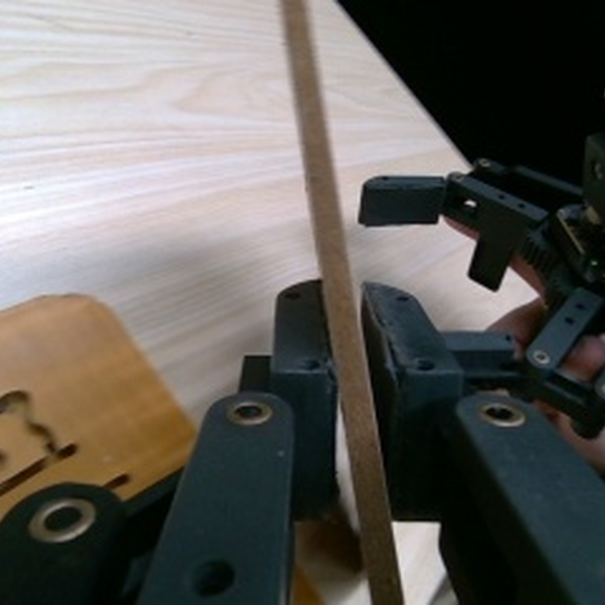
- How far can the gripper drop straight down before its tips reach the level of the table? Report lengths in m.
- 0.09 m
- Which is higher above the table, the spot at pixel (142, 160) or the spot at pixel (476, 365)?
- the spot at pixel (476, 365)
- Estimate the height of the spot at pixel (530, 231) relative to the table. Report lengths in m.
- 0.08 m
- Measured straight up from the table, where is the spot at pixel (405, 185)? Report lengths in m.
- 0.05 m
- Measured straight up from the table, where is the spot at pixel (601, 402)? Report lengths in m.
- 0.09 m
